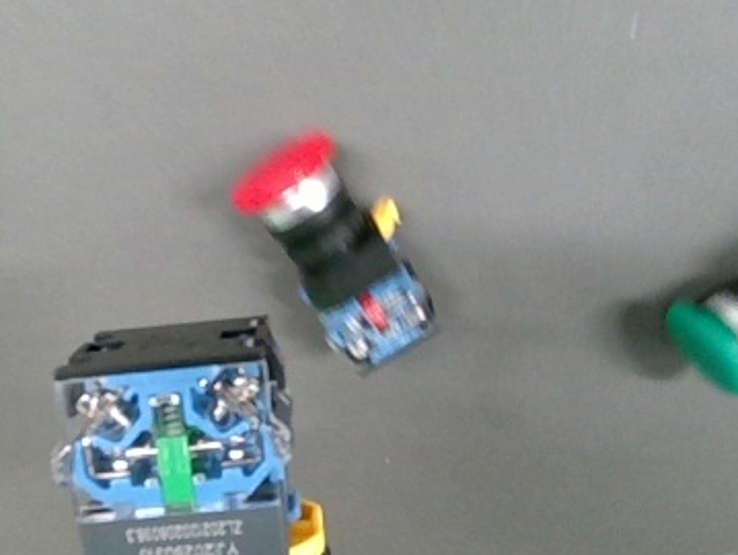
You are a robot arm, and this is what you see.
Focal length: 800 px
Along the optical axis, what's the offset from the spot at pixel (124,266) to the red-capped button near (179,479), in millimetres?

-161 mm

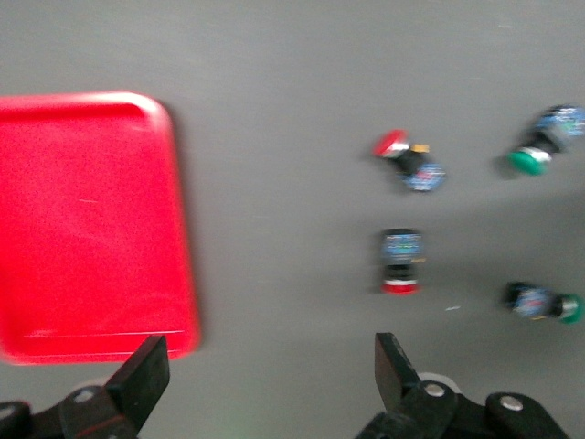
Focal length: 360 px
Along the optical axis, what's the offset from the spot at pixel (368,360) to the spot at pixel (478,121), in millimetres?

-74 mm

